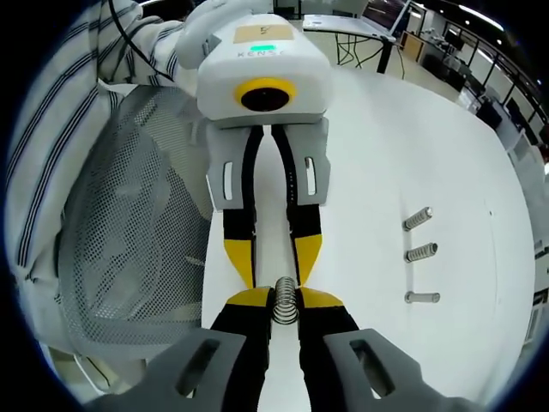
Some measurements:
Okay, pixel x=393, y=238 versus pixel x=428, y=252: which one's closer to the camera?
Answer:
Pixel x=428, y=252
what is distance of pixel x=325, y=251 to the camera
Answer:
211 mm
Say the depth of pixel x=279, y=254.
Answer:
212 mm
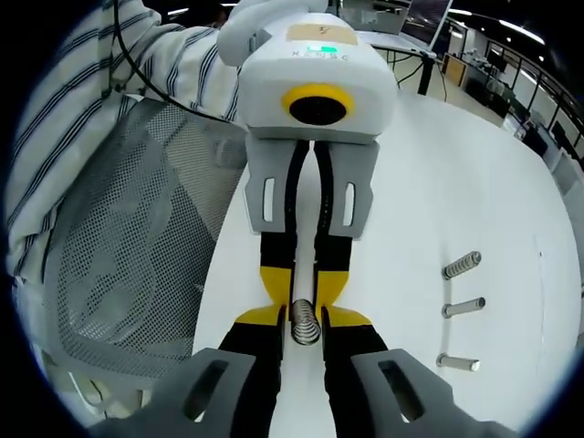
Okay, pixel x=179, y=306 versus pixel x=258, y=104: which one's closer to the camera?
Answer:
Pixel x=258, y=104
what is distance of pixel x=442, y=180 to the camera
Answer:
234 mm
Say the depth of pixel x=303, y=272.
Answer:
190 mm
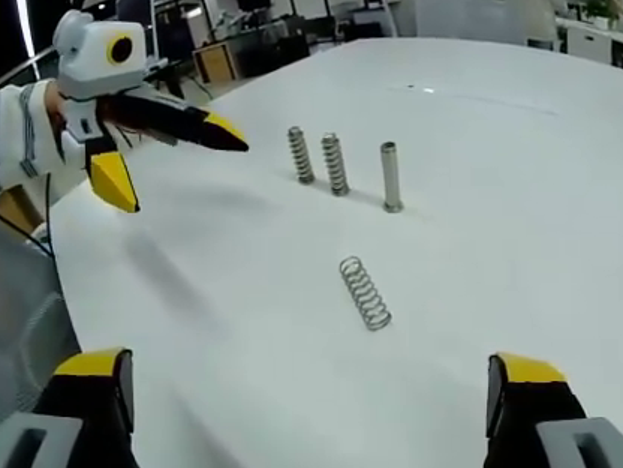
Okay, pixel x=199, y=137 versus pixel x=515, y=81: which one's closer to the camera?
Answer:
Pixel x=199, y=137
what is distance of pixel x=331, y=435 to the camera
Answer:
138 mm
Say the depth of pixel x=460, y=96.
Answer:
431 mm
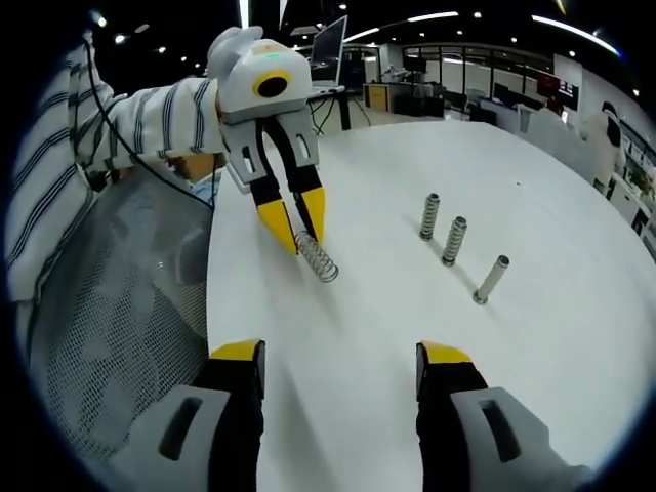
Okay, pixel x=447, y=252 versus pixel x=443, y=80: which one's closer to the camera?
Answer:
Pixel x=447, y=252
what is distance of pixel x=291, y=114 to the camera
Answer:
169 mm
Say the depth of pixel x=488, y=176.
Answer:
354 mm
